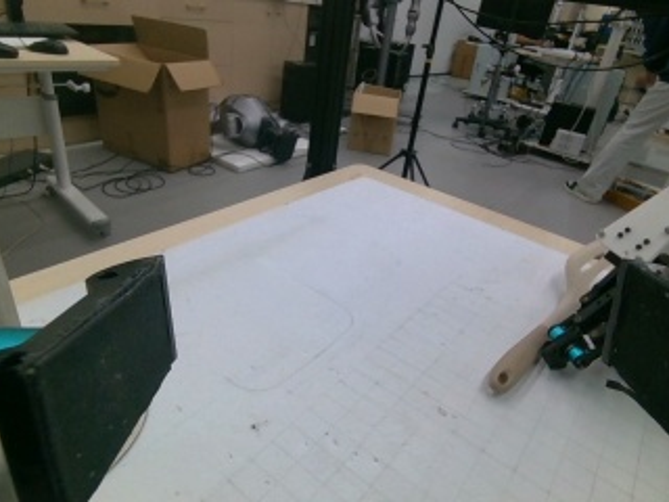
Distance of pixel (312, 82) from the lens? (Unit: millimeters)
3185 millimeters from the camera.
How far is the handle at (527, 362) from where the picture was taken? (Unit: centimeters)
40.5 centimeters from the camera.
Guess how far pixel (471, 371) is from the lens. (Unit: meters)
Close to 0.401 meters.
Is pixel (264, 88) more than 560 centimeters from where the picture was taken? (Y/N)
N.
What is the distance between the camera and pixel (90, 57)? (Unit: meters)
I'd say 1.417 meters.
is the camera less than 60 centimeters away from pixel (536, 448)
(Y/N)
Y.
